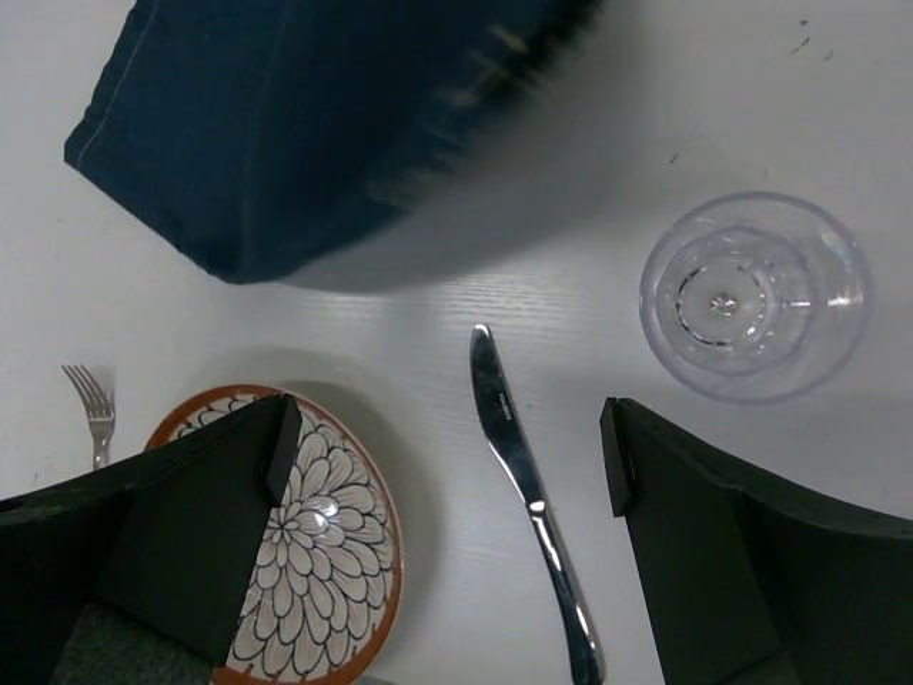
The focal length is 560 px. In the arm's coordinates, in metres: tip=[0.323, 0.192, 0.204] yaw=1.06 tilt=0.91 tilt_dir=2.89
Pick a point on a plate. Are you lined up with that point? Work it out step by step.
Plate: at (321, 557)
Going straight down, the gripper lands at: (563, 369)
Offset right in the picture ≈ -0.158 m
Offset up in the picture ≈ -0.127 m
Picture right, in the arm's axes = (cos(yaw), sin(yaw)) = (cos(1.06), sin(1.06)) = (0.489, 0.872)
Picture up, in the arm's axes = (-sin(yaw), cos(yaw)) = (-0.872, 0.489)
Move = offset right × picture right + offset up × picture up = -0.158 × (0.489, 0.872) + (-0.127) × (-0.872, 0.489) = (0.033, -0.200) m
Target = tip + move = (0.323, 0.192) + (0.033, -0.200) = (0.356, -0.008) m
Distance to move = √(0.033² + (-0.200)²) = 0.203 m
Lined up (within 0.02 m)? 0.203 ≥ 0.02, so no
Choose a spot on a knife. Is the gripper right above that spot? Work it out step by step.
Knife: at (521, 478)
Going straight down, the gripper lands at: (563, 369)
Offset right in the picture ≈ -0.025 m
Offset up in the picture ≈ -0.067 m
Picture right, in the arm's axes = (cos(yaw), sin(yaw)) = (cos(1.06), sin(1.06)) = (0.489, 0.872)
Picture up, in the arm's axes = (-sin(yaw), cos(yaw)) = (-0.872, 0.489)
Move = offset right × picture right + offset up × picture up = -0.025 × (0.489, 0.872) + (-0.067) × (-0.872, 0.489) = (0.046, -0.055) m
Target = tip + move = (0.323, 0.192) + (0.046, -0.055) = (0.369, 0.137) m
Distance to move = √(0.046² + (-0.055)²) = 0.072 m
Lined up (within 0.02 m)? 0.072 ≥ 0.02, so no
